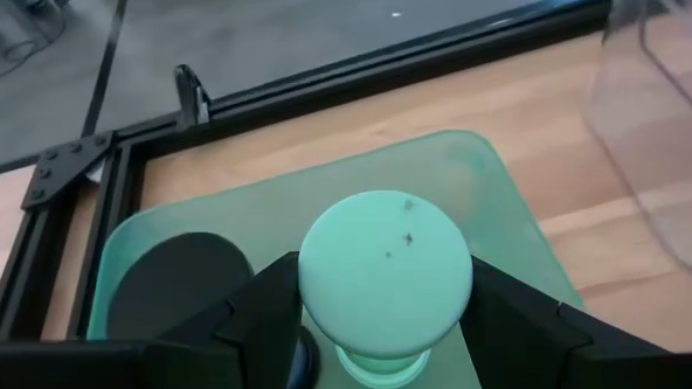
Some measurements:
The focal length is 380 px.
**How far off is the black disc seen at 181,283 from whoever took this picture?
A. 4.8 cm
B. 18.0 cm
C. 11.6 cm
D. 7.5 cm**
C

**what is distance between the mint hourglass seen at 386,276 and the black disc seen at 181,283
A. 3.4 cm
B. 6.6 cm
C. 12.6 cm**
B

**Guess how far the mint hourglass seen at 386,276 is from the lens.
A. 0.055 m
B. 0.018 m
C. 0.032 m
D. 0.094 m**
D

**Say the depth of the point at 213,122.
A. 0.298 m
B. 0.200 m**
A

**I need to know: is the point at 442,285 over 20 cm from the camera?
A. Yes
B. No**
B

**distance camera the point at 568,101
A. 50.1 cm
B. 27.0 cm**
B

